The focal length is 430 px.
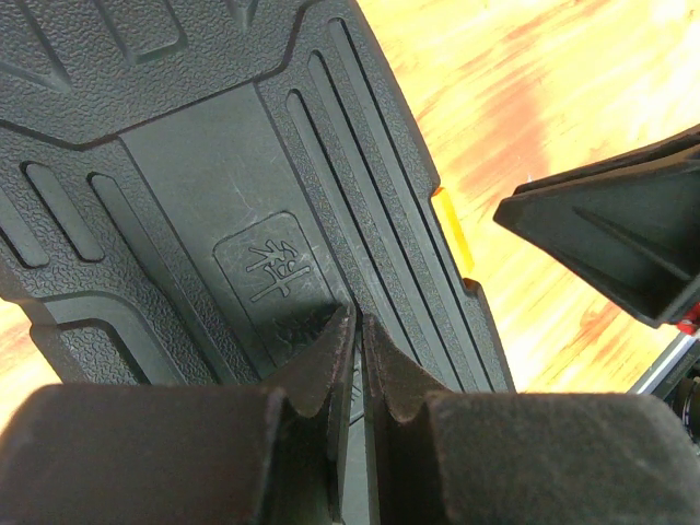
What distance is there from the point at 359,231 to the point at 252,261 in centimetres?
3.8

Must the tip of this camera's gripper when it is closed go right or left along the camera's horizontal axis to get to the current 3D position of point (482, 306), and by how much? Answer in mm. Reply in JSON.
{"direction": "right", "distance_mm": 52}

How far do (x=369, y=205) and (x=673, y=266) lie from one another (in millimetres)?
116

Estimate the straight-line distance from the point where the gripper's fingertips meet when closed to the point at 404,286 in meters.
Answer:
0.02

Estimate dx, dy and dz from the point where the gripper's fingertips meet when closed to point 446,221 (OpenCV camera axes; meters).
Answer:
(0.035, -0.036, 0.015)

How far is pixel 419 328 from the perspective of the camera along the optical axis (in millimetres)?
162

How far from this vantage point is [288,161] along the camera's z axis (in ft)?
0.44

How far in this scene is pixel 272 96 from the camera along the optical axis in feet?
0.42

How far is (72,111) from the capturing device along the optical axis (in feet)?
0.35

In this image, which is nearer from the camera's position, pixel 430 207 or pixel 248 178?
pixel 248 178

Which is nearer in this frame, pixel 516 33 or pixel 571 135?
pixel 516 33

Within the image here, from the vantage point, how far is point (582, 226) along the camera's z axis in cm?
17.5

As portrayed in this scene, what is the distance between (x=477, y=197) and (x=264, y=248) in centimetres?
15.1

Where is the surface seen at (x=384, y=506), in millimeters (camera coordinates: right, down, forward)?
(5, 40, 71)

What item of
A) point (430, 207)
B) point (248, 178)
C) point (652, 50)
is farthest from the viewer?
point (652, 50)

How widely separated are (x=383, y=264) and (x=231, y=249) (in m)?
0.05

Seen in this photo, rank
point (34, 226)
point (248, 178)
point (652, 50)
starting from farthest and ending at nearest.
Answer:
point (652, 50)
point (248, 178)
point (34, 226)

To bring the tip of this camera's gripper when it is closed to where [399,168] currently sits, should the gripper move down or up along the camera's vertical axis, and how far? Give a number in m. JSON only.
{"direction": "up", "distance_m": 0.053}

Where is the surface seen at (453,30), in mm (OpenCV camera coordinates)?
(52, -126, 226)

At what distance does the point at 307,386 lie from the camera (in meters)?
0.08

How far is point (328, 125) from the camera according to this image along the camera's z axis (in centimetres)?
13.8

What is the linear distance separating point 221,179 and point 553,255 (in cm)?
14.3

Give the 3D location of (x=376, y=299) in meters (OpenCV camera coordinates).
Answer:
(0.007, 0.012, 0.153)

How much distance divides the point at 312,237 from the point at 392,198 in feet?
0.11

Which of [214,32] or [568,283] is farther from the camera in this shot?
[568,283]

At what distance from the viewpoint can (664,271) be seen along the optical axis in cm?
16.3

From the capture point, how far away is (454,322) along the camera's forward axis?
0.17m
